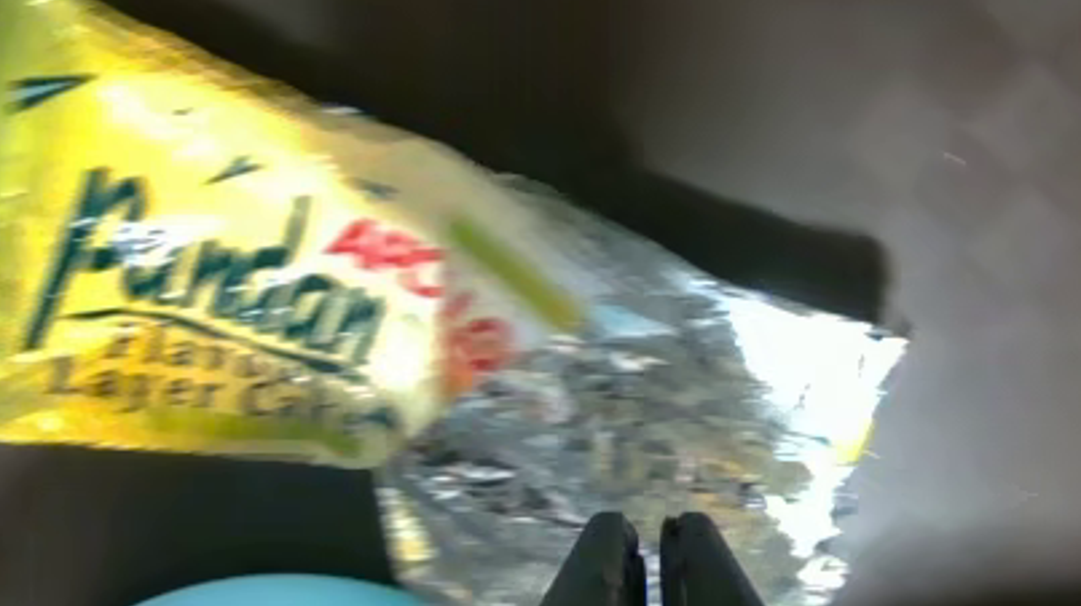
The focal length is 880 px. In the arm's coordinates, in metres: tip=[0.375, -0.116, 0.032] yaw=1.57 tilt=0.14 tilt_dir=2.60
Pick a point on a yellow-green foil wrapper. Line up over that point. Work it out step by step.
Yellow-green foil wrapper: at (189, 264)
Spot straight below the gripper: (631, 446)
Gap right in the image ≈ -0.053 m
Gap up in the image ≈ 0.026 m
Image right, in the arm's axes = (cos(yaw), sin(yaw)) = (cos(1.57), sin(1.57)) = (0.001, 1.000)
Image up, in the arm's axes = (-sin(yaw), cos(yaw)) = (-1.000, 0.001)
Move = gap right × image right + gap up × image up = -0.053 × (0.001, 1.000) + 0.026 × (-1.000, 0.001) = (-0.026, -0.053) m
New position = tip + move = (0.375, -0.116) + (-0.026, -0.053) = (0.349, -0.169) m
Distance to move = √((-0.026)² + (-0.053)²) = 0.059 m
Already lined up (within 0.02 m)? 0.059 ≥ 0.02, so no
